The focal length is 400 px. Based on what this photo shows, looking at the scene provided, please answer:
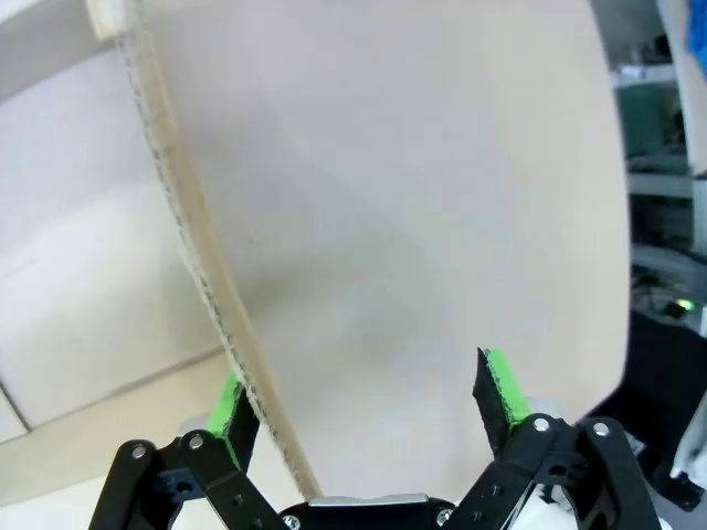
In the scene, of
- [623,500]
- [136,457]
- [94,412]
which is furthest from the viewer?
[94,412]

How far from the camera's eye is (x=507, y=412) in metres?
0.108

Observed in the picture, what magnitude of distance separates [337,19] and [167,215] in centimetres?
20.1

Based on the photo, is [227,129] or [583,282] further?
[583,282]

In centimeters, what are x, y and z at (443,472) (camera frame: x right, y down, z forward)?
(10.5, 23.3, 42.4)

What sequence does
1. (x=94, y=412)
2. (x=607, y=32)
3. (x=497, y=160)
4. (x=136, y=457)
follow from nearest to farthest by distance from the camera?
(x=136, y=457) → (x=94, y=412) → (x=497, y=160) → (x=607, y=32)

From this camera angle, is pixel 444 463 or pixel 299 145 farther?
pixel 444 463

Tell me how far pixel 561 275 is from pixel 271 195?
333mm

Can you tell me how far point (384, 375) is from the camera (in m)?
0.360

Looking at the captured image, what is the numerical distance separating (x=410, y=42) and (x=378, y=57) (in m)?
0.036

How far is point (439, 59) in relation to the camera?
315mm

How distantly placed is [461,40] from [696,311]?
47.54 inches

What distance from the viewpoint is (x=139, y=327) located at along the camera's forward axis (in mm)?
268

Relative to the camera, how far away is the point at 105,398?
26.5 centimetres

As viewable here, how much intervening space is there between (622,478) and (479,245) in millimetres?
311

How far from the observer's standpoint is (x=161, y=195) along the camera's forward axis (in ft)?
0.841

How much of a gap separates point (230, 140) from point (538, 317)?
0.364 meters

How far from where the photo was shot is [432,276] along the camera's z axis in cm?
35.6

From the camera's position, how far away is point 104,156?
0.771 ft

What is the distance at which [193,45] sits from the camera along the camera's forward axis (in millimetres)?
244

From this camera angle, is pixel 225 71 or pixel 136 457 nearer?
pixel 136 457

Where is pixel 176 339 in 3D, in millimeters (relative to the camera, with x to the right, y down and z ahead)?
(-134, 50, 281)

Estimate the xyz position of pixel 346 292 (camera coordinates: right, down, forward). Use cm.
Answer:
(-0.6, 1.6, 32.9)
